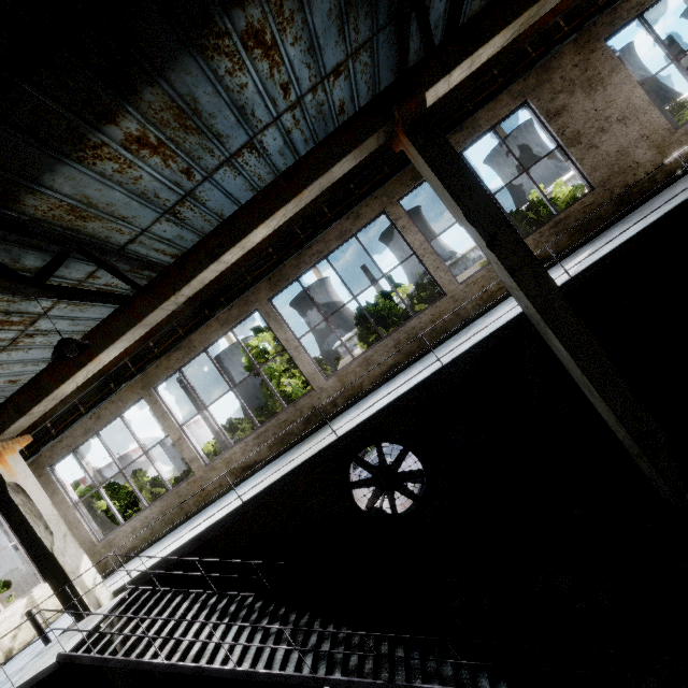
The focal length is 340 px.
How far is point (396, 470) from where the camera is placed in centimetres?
870

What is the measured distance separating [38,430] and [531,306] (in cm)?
1287

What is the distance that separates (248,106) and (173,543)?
886cm

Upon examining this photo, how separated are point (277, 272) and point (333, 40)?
4.77 metres

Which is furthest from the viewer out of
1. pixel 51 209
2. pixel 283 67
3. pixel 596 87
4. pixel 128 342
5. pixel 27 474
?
pixel 596 87

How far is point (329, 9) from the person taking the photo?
5.20 m

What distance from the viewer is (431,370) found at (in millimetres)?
6324

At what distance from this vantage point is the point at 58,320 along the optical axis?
763cm

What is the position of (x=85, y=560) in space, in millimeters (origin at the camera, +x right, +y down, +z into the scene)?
(-5164, 4327, 6871)

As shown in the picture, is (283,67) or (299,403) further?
(299,403)

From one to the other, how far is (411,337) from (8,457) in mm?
8864

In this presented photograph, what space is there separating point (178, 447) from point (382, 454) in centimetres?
554

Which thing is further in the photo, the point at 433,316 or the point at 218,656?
the point at 433,316

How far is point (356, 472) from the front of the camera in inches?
768

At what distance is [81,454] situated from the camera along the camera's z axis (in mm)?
69250

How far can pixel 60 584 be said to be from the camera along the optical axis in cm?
650

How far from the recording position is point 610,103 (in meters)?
7.83

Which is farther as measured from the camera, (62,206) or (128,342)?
(128,342)

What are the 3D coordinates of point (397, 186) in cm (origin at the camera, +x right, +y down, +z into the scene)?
(131, -387, 846)

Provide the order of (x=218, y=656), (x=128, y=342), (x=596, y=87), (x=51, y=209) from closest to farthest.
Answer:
(x=218, y=656), (x=51, y=209), (x=128, y=342), (x=596, y=87)

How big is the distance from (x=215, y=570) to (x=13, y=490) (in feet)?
17.2

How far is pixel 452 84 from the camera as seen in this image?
5672 millimetres

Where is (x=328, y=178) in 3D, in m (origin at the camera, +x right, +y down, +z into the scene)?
(-0.26, -2.80, 5.84)
